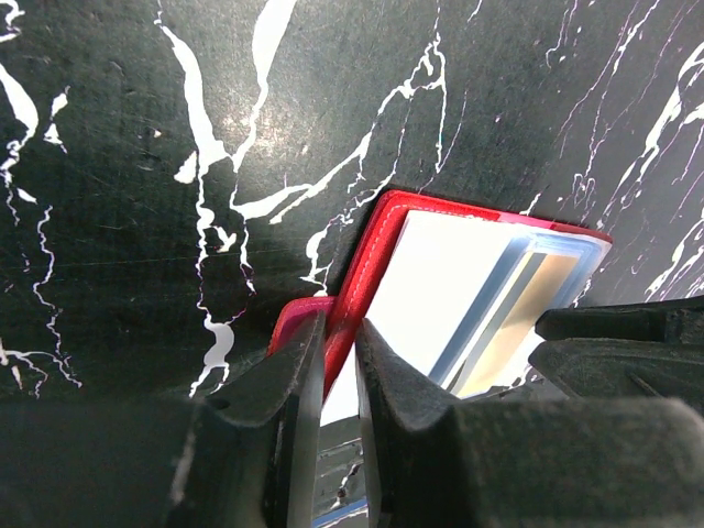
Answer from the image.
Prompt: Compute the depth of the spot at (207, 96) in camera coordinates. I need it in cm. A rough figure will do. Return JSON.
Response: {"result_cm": 9}

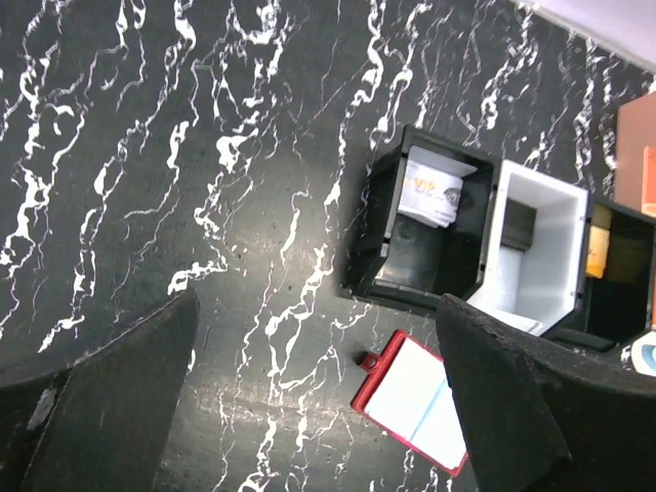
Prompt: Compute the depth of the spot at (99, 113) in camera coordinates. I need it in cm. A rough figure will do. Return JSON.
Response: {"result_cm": 40}

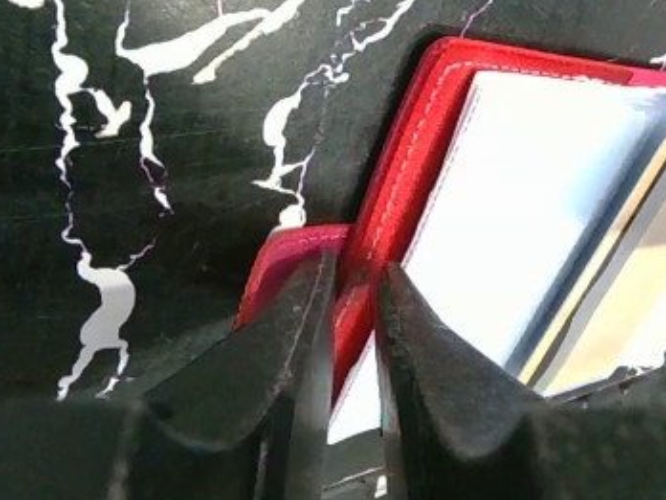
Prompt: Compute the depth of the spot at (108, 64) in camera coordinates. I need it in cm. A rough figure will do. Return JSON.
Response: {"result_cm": 10}

